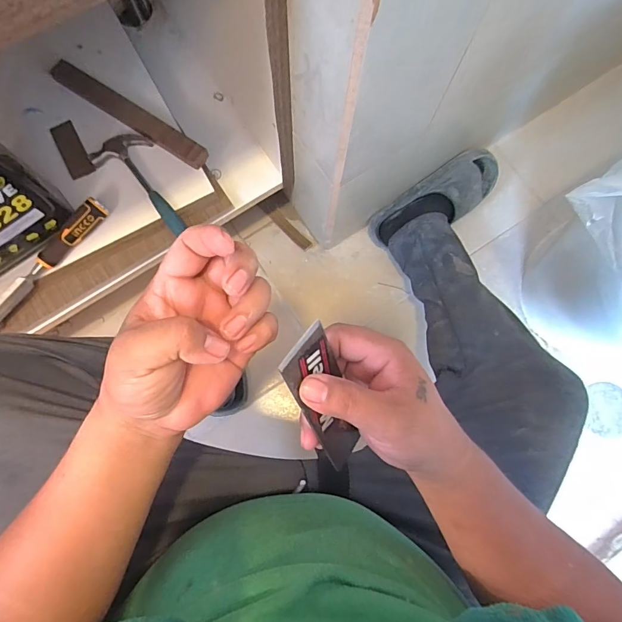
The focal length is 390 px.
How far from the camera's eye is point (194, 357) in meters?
0.22

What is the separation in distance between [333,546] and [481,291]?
0.48 meters

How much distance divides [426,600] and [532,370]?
0.34 metres

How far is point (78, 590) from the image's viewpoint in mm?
260

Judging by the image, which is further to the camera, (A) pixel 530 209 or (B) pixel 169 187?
(A) pixel 530 209

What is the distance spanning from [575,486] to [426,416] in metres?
0.81

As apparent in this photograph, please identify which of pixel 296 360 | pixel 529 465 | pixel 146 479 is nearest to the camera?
pixel 296 360

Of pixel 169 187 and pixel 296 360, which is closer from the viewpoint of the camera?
pixel 296 360

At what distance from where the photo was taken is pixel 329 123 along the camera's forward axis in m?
0.47

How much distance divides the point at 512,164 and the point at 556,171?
93 millimetres

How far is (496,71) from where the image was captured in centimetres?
56.0

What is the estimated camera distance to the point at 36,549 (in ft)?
0.81

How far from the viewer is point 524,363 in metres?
0.53

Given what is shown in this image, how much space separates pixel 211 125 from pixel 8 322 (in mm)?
494

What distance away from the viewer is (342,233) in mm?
818

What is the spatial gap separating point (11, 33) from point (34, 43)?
1.807 feet

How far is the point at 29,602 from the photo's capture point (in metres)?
0.24

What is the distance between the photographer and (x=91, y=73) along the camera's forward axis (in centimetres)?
70.8

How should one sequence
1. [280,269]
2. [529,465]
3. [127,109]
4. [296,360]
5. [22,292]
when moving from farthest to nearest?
[280,269] → [127,109] → [22,292] → [529,465] → [296,360]

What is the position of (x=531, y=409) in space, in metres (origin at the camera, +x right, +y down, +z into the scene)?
(0.258, 0.116, 0.460)

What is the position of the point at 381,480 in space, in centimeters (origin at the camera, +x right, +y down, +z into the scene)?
(7.7, 18.6, 42.9)

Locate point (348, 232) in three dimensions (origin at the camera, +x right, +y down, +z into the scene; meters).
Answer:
(0.081, -0.168, 0.839)

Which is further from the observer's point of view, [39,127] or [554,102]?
[554,102]
